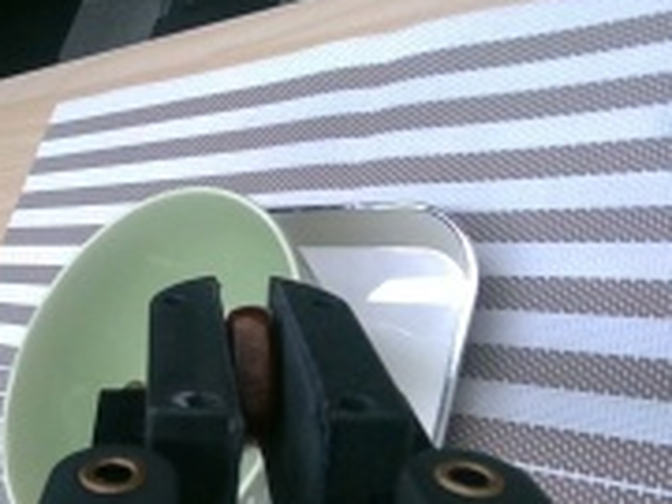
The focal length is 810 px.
For the spoon handle located at (252,356) and the bowl located at (117,300), which is farther from the camera?
the bowl
In this picture, how far from the camera is pixel (352,169) in centimetres? A rough figure will do. Say it as you would aloud.
thirty-two centimetres
Pixel (154,158): more than 28 centimetres from the lens or not?
yes
which is deeper pixel (326,479) or pixel (651,110)
pixel (651,110)
Compute the depth of pixel (625,69) in camera coordinates. Report lengths in centimetres. A rough figure will do. Say it as you would aloud.
twenty-eight centimetres
Report the depth value at pixel (95,266). Report lengths in centimetres. A rough figure will do. Say it as you would aloud.
twenty-eight centimetres
